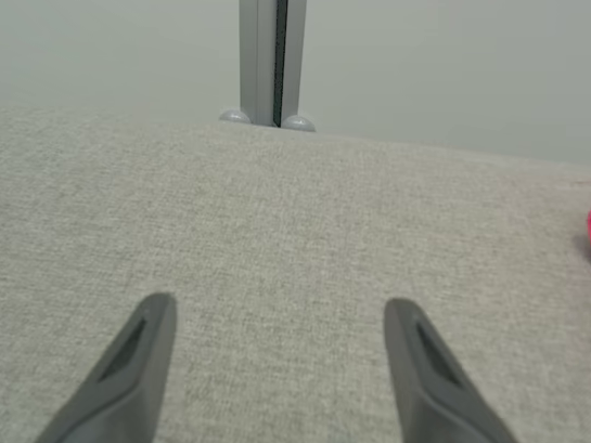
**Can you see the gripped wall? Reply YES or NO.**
NO.

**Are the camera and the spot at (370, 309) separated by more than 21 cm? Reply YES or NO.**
NO.

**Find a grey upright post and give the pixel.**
(269, 8)

